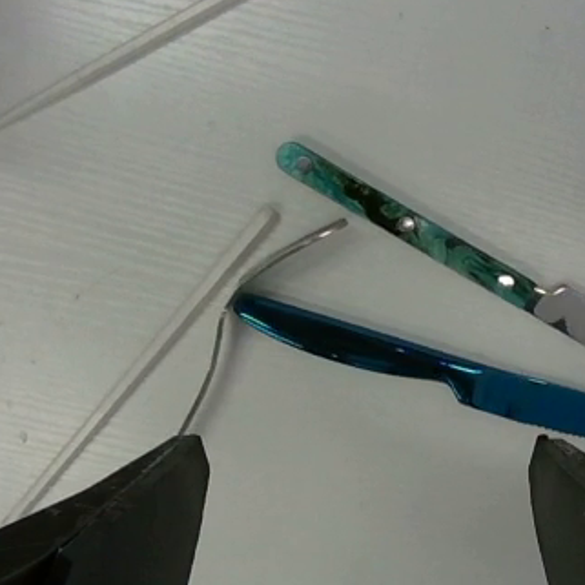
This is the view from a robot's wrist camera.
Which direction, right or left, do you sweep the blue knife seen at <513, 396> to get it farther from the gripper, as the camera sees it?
Right
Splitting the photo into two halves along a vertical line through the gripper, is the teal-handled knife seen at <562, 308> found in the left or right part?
Right
